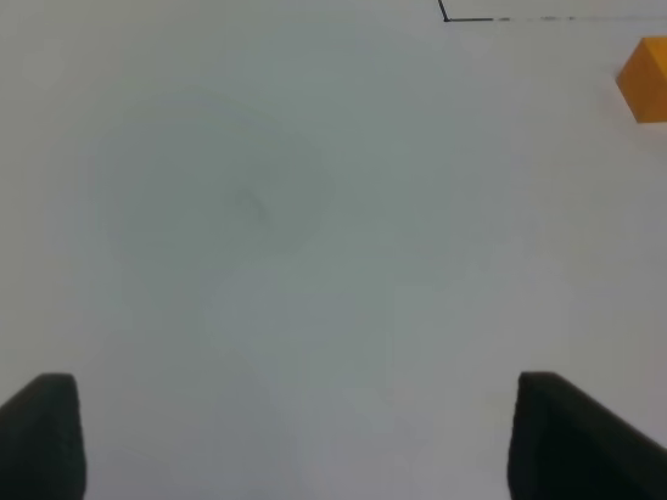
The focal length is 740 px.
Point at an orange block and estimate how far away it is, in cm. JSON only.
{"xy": [640, 79], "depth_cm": 47.1}
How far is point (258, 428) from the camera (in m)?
0.339
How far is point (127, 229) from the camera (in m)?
0.394
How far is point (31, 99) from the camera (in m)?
0.440
